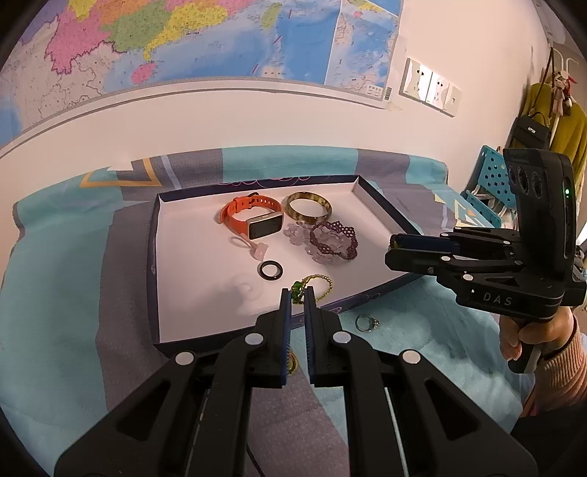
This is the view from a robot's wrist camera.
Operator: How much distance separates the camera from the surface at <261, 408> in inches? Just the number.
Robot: 4.9
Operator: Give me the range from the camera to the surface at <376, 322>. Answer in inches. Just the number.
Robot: 7.6
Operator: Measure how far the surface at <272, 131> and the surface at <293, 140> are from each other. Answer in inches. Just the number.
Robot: 1.6
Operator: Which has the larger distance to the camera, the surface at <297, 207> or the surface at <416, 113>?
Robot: surface at <416, 113>
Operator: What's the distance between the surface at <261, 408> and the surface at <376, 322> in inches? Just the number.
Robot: 5.0
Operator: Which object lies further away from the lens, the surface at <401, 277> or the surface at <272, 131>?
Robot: surface at <272, 131>
